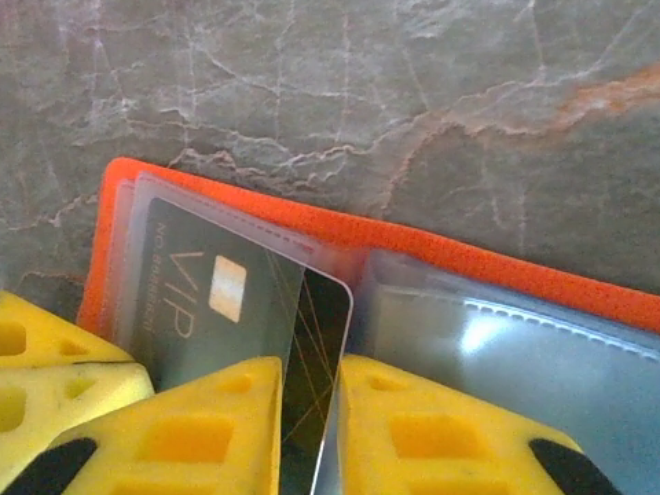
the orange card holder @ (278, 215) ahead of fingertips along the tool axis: 23 millimetres
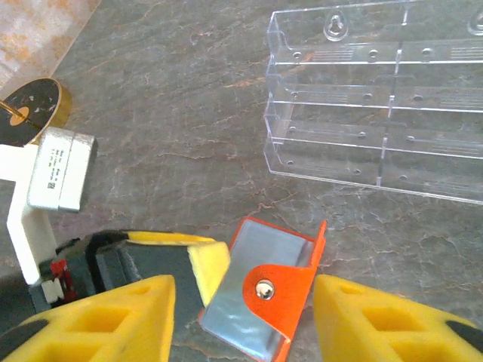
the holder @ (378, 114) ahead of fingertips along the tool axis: 177 millimetres
